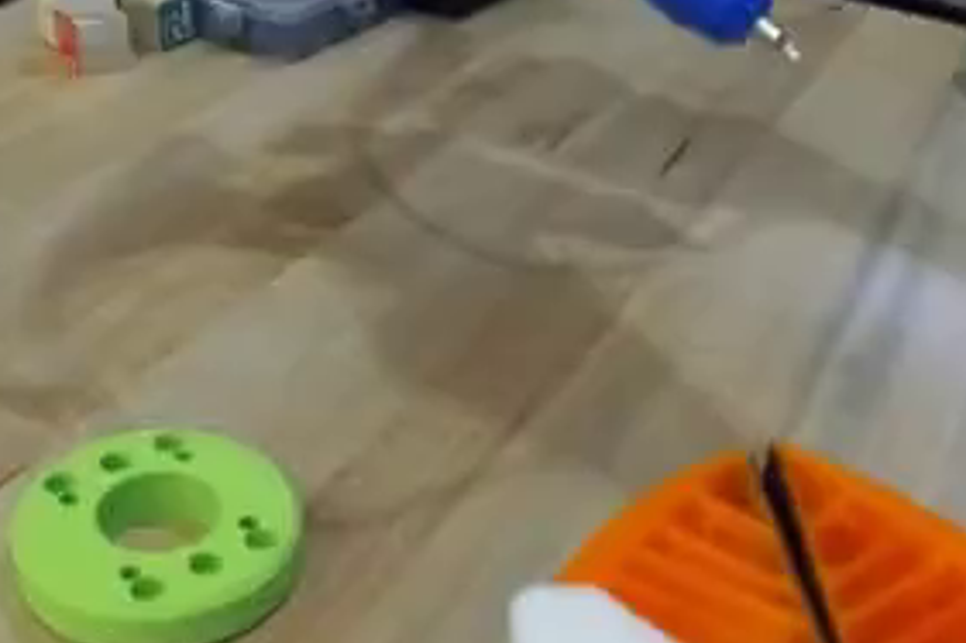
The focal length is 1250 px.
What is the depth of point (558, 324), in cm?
52.9
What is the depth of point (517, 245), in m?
0.580
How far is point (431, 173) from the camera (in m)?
0.634
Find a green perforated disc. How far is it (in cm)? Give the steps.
Position in the image: (163, 514)
Edge pixels: (12, 543), (300, 543)
Span in pixels = 300 - 12 = 288 px
Physical span ≈ 8.5 cm
Distance = focal length * physical span / span in pixels = 1250 * 8.5 / 288 = 36.9 cm
